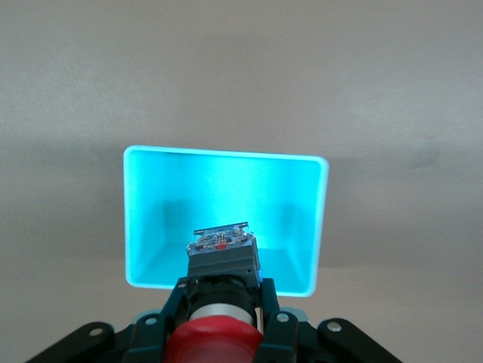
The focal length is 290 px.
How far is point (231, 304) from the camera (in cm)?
12.0
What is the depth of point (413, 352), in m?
0.312
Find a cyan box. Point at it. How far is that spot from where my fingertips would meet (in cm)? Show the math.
Where the fingertips would meet: pixel (225, 295), depth ~ 16.4 cm
Cyan box: pixel (179, 190), depth ~ 28.1 cm
Ahead = object depth - fingertip depth = 28.1 - 16.4 = 11.7 cm
Right of the fingertips ~ -5.1 cm
Down from the fingertips ~ -5.6 cm
Total distance = sqrt(ahead**2 + right**2 + down**2) = sqrt(11.7**2 + (-5.1)**2 + (-5.6)**2) = 13.9 cm
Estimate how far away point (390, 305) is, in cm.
30.3
